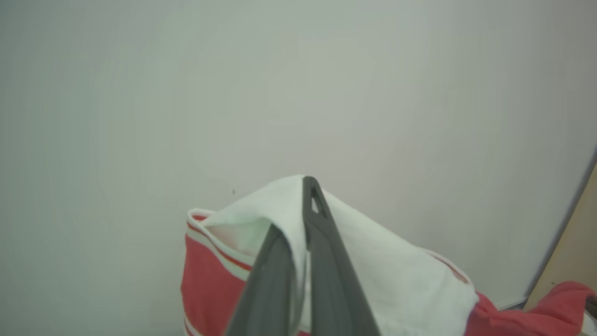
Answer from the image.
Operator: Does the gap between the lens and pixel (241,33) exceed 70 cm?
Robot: No.
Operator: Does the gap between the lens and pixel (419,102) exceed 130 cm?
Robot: No.
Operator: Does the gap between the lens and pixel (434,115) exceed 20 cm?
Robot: Yes.
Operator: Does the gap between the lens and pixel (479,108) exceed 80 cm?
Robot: No.
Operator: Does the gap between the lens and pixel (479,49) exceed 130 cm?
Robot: No.
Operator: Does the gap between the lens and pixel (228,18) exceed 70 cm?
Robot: No.
